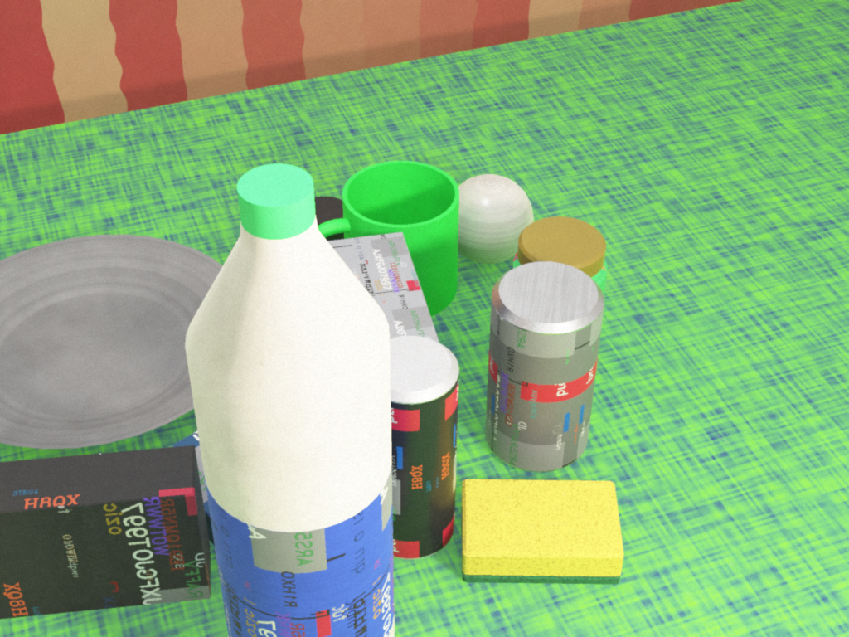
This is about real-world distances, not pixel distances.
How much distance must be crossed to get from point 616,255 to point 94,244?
39.0 cm

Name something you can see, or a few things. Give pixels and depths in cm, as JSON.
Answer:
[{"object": "can", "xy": [542, 365], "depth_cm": 76.3}, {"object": "plate", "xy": [97, 338], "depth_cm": 91.6}]

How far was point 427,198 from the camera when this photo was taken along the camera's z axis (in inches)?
37.73

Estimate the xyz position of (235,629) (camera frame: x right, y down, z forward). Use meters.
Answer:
(-0.094, 0.156, 0.658)

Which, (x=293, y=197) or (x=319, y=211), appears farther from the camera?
(x=319, y=211)

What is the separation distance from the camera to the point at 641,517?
79.8 cm

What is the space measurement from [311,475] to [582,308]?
249 millimetres

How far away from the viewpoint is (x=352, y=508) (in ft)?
1.935

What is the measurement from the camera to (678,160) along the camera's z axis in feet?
3.607

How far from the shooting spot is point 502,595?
75.2 cm

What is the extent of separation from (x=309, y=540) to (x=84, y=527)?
0.554 ft

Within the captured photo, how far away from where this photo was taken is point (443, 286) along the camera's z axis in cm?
93.4

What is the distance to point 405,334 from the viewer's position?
80.3 centimetres

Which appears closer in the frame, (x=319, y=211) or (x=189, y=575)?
(x=189, y=575)

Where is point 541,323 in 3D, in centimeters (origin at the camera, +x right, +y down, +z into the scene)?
(6.7, 0.3, 74.8)

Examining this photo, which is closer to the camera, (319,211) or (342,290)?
(342,290)

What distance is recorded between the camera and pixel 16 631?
732 mm

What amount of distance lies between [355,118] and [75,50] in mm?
285
